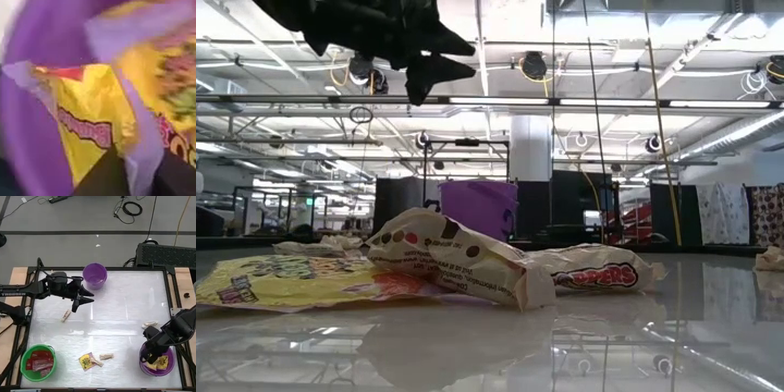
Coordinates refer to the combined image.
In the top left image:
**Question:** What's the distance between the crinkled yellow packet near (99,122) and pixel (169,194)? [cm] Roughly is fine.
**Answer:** 3 cm

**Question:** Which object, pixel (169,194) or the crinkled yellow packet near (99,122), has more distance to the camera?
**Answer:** the crinkled yellow packet near (99,122)

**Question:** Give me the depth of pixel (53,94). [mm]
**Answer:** 118 mm

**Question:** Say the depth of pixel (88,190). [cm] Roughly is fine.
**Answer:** 8 cm

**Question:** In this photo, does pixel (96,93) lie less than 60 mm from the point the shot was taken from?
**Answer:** no

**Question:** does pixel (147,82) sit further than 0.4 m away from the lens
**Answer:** no

